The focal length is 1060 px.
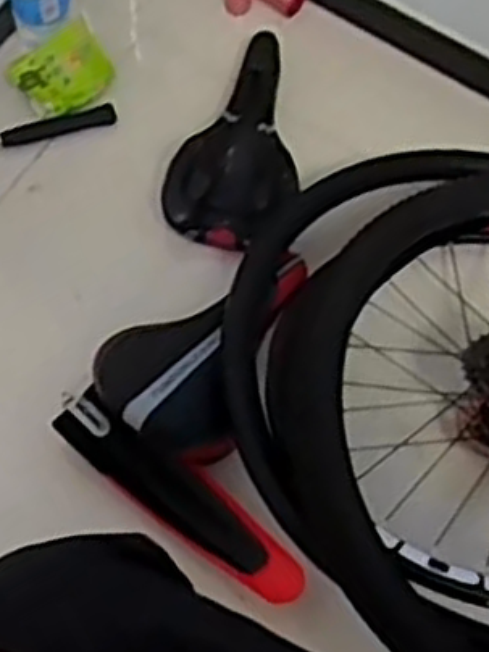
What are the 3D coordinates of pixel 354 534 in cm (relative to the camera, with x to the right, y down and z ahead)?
(9.0, 17.0, 85.5)

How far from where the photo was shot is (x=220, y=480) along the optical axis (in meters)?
1.026

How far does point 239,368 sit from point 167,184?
0.845ft

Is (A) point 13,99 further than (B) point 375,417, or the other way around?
(A) point 13,99

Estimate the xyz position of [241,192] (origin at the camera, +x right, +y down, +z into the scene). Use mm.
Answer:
(-4, -137, 1123)

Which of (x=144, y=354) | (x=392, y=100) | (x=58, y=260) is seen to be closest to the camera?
(x=144, y=354)

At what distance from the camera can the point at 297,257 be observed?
3.574 feet

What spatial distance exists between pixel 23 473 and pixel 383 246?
1.379 ft

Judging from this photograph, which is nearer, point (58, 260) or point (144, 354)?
point (144, 354)

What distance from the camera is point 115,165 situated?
1.172m

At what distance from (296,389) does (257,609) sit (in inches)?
8.15

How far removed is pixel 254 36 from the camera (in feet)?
4.135

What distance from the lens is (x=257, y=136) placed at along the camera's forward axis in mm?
1162

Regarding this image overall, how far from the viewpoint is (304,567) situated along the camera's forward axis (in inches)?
37.47

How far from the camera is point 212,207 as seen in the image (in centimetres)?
112.4

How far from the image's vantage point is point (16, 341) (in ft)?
3.578

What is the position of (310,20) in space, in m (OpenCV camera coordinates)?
(0.074, -0.346, 1.264)

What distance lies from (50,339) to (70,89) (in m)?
0.300

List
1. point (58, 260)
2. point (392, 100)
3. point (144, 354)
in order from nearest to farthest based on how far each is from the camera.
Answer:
point (144, 354) < point (58, 260) < point (392, 100)

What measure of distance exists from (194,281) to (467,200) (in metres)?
0.284

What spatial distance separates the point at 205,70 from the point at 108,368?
0.500 meters

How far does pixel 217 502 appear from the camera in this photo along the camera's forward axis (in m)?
1.021

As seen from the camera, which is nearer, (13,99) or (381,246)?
(381,246)
